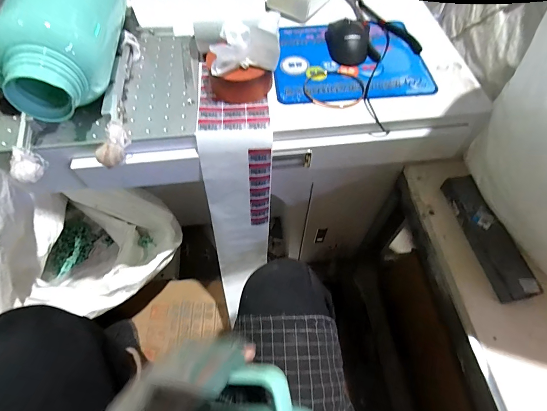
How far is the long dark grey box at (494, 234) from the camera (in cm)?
47.7
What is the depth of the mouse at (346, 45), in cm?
53.7
